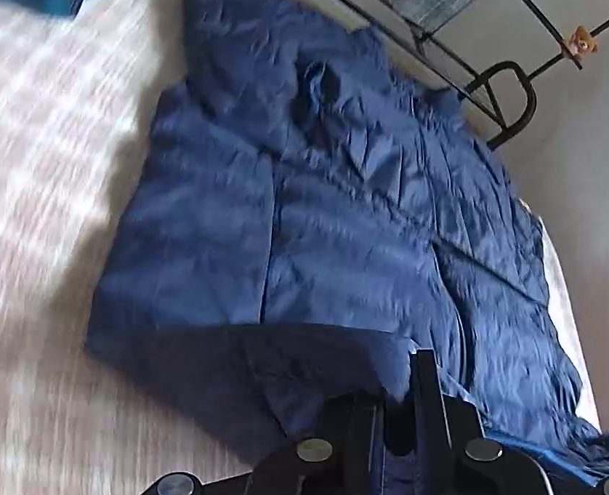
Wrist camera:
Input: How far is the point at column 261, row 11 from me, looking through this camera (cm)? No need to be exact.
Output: 45 cm
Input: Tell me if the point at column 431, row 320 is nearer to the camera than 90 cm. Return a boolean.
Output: true
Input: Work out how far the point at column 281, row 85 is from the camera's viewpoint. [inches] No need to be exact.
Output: 16 in
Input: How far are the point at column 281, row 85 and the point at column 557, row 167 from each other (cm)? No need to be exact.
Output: 138 cm
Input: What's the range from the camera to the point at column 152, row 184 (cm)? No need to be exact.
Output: 30 cm
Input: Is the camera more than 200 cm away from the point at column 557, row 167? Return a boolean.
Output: false
